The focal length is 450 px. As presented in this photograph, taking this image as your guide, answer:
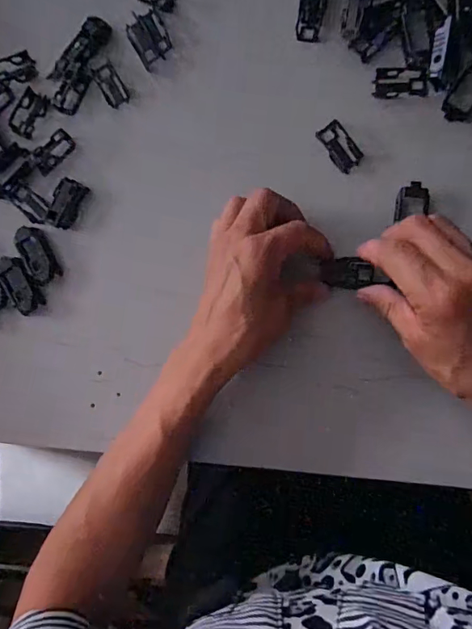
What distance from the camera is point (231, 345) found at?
11.72 inches

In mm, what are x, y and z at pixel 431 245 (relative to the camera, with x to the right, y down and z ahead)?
(117, -41, 271)

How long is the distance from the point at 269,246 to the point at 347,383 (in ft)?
0.443

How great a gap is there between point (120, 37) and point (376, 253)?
28.7cm

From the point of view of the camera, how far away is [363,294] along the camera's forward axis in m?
0.318

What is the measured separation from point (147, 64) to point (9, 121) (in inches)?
5.16

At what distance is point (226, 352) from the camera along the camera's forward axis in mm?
298

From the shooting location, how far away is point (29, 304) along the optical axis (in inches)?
14.76

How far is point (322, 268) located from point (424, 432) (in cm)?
14.7

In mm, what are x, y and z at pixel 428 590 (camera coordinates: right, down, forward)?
(114, 163, 269)

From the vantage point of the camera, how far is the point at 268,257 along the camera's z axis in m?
0.297

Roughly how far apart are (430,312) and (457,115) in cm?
18.3

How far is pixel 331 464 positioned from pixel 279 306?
138mm

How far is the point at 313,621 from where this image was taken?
228mm

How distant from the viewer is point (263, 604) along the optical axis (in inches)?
9.47

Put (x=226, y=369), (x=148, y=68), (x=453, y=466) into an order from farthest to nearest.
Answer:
(x=148, y=68) > (x=453, y=466) > (x=226, y=369)

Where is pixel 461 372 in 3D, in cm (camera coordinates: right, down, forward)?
(13.6, 3.5, 27.4)

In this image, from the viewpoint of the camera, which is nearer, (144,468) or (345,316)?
(144,468)

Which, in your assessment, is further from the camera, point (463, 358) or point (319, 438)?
point (319, 438)

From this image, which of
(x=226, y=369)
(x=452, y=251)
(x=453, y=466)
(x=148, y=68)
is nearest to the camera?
(x=452, y=251)

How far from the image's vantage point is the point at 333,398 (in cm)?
36.2

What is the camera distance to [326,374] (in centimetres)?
36.0

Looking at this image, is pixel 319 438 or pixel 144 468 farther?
pixel 319 438
